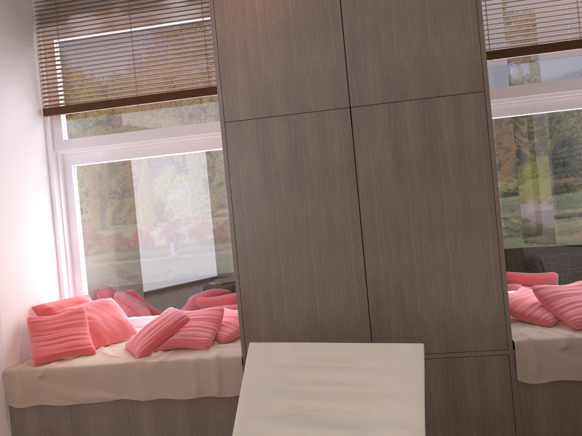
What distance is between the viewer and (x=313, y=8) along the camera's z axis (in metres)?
2.66

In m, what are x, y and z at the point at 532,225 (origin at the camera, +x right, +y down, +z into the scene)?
(1.54, 0.05, 3.22)

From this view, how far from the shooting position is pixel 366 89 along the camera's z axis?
2.63m

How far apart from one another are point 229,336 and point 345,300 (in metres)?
0.79

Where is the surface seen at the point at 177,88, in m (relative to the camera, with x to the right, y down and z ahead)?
(-0.76, -0.86, 3.36)

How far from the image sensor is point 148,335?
2.95m

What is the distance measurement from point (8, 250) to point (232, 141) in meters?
1.55

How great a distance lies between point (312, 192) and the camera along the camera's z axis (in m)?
2.67

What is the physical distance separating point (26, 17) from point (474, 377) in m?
3.60

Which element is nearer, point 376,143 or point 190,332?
point 376,143

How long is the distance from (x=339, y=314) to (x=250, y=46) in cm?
151

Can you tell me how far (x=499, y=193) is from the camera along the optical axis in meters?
3.24

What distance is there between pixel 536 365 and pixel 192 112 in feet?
8.40

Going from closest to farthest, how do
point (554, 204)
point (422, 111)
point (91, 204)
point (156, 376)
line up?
point (422, 111), point (156, 376), point (554, 204), point (91, 204)

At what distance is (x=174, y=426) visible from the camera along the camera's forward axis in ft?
9.17

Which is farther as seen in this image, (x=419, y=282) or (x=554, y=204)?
(x=554, y=204)

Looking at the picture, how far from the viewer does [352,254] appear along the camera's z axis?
8.71ft

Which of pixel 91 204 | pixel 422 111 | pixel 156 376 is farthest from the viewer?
pixel 91 204

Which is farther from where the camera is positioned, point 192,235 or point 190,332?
point 192,235

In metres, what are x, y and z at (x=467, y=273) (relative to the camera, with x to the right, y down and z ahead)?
(0.90, 0.29, 2.58)

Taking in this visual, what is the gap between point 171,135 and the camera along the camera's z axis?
3.44 meters

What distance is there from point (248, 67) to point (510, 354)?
202 centimetres

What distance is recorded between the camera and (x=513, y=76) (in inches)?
124
